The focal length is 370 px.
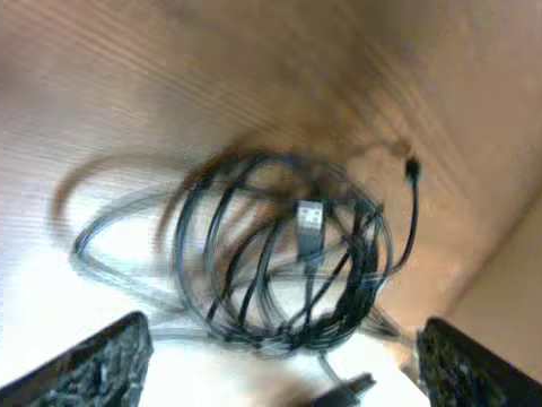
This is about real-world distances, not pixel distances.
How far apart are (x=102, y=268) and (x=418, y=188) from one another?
0.24 m

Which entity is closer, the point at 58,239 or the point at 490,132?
the point at 58,239

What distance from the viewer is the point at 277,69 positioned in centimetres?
14.4

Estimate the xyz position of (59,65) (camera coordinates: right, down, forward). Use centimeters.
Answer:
(-5.6, -3.7, 10.0)

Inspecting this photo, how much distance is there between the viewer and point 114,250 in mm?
144

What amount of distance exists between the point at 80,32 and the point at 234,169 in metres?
0.08

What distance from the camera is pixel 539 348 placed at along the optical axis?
2.487ft

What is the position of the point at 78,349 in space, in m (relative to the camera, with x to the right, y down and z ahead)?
(-0.037, 0.028, 0.073)

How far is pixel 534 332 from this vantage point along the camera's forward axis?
76.8 centimetres

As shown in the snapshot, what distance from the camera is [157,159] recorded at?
134 millimetres

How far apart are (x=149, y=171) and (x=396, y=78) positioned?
0.14 meters

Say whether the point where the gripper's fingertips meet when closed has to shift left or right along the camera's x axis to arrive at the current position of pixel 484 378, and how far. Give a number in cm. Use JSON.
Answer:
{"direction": "right", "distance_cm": 3.6}

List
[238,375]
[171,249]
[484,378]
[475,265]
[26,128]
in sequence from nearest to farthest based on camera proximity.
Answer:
1. [484,378]
2. [26,128]
3. [171,249]
4. [238,375]
5. [475,265]

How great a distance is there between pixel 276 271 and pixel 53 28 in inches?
6.57

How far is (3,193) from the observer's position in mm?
109

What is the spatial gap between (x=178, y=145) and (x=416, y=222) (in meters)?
0.26

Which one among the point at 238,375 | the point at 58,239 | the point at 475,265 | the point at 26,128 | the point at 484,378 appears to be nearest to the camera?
the point at 484,378

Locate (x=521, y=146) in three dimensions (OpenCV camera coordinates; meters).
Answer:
(0.306, -0.070, 0.428)

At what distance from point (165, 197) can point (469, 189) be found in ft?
1.15

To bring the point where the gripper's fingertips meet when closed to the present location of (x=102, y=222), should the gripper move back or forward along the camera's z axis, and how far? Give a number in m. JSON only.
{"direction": "forward", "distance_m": 0.039}

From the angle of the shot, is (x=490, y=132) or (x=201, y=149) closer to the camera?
(x=201, y=149)

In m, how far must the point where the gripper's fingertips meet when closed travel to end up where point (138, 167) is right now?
0.08

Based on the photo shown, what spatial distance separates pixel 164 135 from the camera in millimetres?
130

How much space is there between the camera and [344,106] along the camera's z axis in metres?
0.18

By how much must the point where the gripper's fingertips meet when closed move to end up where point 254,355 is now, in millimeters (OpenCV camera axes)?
(-17, 80, 179)

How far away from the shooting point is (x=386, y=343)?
0.55m

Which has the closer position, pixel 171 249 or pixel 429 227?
pixel 171 249
